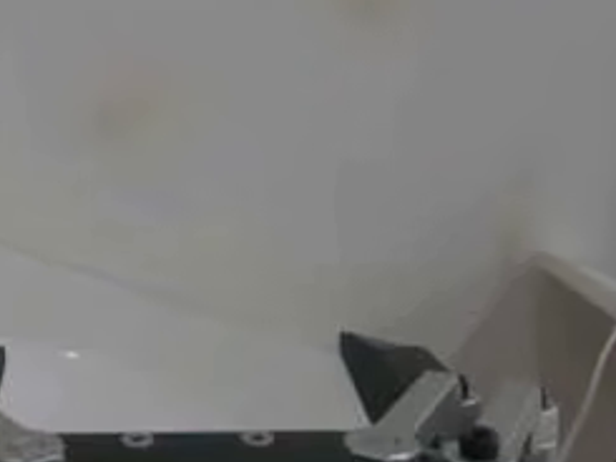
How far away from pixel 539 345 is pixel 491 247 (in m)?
0.110

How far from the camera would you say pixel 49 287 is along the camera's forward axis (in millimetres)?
638

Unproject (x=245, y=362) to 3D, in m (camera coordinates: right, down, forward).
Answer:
(-0.052, 0.103, 0.667)

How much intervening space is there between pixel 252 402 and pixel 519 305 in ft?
1.070

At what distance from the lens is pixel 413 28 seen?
72.4 cm

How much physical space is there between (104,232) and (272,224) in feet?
0.488

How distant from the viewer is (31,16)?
25.18 inches

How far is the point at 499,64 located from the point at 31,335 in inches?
18.05

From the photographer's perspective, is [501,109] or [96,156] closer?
[96,156]

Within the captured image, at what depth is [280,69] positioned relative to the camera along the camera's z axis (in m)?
0.705

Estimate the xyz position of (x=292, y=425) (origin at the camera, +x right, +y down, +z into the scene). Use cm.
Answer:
(-1.4, 13.5, 59.7)

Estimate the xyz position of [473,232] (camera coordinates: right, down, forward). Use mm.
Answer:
(144, -1, 794)

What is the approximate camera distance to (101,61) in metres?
0.664

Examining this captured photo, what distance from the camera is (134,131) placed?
0.688m

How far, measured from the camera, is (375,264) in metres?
0.780

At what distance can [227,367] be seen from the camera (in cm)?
64.2

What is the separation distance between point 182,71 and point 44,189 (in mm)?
155

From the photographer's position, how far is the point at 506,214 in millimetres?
797

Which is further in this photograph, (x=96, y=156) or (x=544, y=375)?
(x=544, y=375)

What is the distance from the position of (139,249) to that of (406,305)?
252 mm
